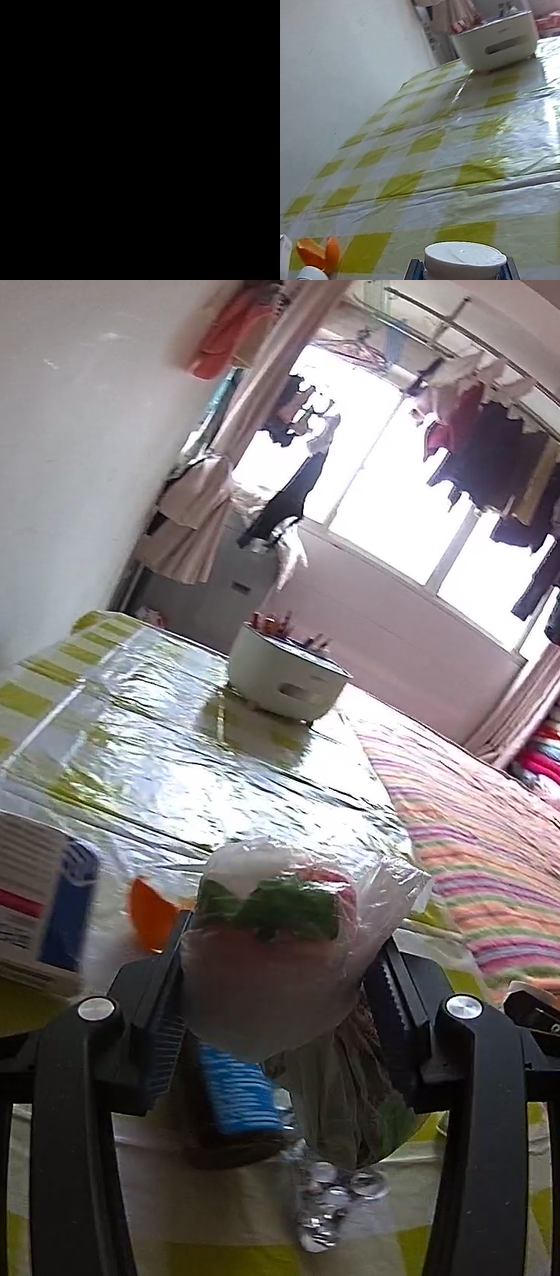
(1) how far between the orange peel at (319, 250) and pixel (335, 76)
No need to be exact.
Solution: 0.83 meters
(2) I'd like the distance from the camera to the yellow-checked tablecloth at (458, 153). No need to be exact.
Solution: 0.40 meters
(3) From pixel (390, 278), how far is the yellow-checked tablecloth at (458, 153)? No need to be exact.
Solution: 0.20 meters
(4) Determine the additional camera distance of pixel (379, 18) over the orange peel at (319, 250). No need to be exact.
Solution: 1.04 meters
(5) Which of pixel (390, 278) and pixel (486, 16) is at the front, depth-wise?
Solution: pixel (390, 278)
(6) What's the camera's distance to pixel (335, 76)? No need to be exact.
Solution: 1.01 meters
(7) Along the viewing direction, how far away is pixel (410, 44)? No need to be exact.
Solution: 1.54 meters
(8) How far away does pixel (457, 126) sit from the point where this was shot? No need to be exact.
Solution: 0.48 meters
